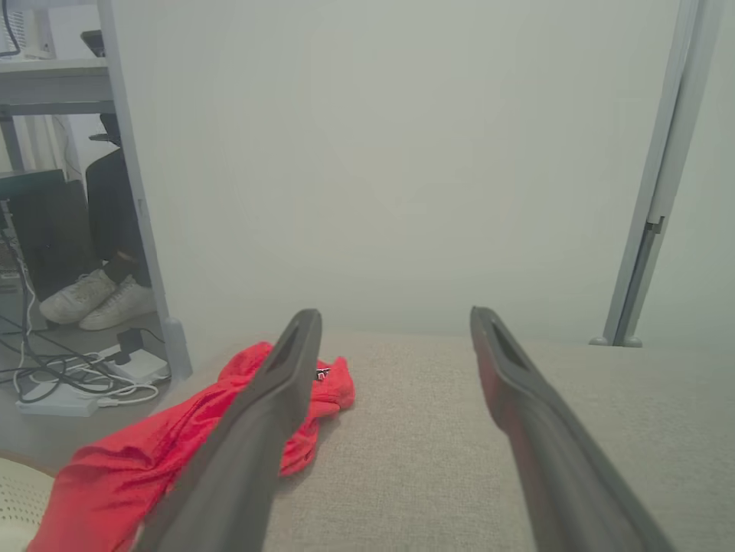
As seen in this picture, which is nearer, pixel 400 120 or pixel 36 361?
pixel 400 120

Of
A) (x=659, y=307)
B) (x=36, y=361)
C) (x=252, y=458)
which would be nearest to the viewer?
(x=252, y=458)

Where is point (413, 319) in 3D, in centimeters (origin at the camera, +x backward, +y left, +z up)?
(-82.5, -10.1, -9.6)

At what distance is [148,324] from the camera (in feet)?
4.83

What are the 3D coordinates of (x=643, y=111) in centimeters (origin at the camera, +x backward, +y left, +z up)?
(-62.9, -49.0, 29.5)

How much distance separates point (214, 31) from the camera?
690mm

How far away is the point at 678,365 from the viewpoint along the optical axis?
1.421ft

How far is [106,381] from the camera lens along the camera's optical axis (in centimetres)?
108.2

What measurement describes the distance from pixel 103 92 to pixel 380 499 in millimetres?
918

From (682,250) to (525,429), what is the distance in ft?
2.88

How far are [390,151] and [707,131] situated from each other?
57.9cm

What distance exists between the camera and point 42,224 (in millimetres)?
1367

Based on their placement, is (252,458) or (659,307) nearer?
(252,458)

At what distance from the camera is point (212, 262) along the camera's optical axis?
33.39 inches

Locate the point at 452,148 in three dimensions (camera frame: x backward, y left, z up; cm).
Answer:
(-70.2, -15.8, 23.9)

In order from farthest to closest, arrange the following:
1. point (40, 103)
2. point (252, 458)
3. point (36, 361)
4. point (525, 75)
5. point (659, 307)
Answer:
point (36, 361)
point (40, 103)
point (659, 307)
point (525, 75)
point (252, 458)

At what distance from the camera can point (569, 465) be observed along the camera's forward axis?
0.06 meters

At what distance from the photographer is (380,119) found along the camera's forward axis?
2.312 feet

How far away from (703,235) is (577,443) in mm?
889

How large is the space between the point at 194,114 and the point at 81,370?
2.790ft

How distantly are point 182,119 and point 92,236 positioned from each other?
1.07 m

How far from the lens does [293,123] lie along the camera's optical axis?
72.6cm
